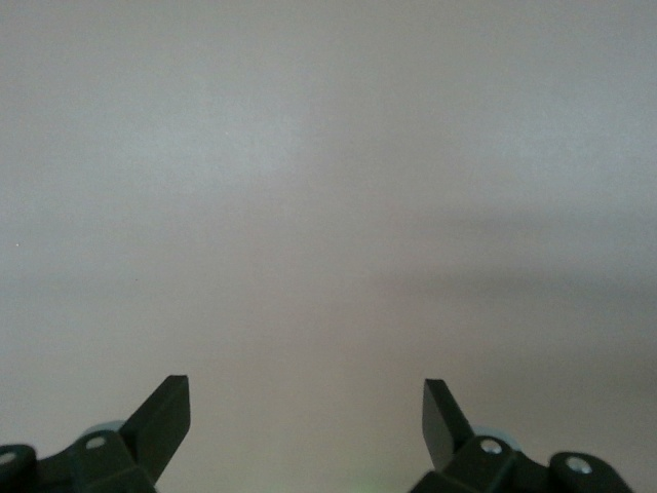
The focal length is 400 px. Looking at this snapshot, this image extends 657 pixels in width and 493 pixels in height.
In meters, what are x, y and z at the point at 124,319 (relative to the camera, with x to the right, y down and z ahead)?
(-0.335, 0.112, 0.641)

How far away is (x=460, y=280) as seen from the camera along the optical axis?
599 millimetres

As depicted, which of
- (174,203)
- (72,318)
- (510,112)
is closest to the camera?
(510,112)

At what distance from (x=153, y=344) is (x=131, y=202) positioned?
23.0 centimetres

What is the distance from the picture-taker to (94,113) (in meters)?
0.587

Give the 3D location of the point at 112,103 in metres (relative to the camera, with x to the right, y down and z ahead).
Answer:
(-0.324, -0.218, 0.583)

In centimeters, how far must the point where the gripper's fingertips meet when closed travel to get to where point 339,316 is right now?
45.7

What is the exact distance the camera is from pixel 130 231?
615 millimetres

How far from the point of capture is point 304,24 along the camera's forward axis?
1.804ft

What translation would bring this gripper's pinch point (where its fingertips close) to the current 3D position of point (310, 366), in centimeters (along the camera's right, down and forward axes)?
(-2.4, 12.2, 47.2)

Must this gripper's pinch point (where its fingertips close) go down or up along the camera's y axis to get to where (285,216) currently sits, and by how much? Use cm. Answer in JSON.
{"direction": "up", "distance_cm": 11.4}

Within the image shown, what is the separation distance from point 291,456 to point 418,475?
214 millimetres

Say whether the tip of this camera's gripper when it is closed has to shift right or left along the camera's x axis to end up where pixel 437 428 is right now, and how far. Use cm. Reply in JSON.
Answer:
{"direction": "right", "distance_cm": 4.5}

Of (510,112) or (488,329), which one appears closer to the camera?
(510,112)

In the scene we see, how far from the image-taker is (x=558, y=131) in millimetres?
555

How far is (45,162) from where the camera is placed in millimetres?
604

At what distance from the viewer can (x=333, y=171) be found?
582 millimetres

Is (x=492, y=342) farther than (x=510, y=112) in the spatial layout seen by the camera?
Yes

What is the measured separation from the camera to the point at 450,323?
61.0 cm

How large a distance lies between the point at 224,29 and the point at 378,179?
0.303m

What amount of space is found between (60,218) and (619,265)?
33.60 inches

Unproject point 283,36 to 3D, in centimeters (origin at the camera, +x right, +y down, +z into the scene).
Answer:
(-6.7, -30.1, 55.4)

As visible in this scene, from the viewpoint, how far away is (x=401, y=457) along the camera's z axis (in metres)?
0.654

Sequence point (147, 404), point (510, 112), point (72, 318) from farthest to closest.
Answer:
point (72, 318) → point (510, 112) → point (147, 404)

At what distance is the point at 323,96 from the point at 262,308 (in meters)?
0.331

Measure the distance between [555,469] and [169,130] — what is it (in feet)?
2.019
